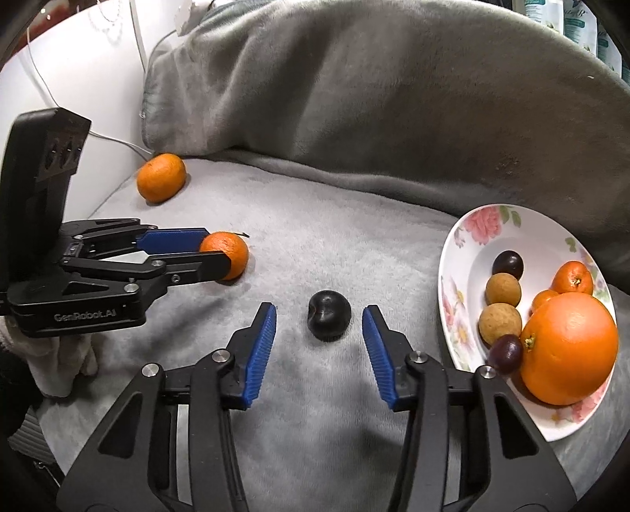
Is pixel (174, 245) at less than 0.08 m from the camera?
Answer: No
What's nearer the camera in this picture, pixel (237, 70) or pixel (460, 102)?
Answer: Pixel (460, 102)
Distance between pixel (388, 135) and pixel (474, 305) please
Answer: 0.149 m
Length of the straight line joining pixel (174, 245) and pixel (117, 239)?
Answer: 0.047 m
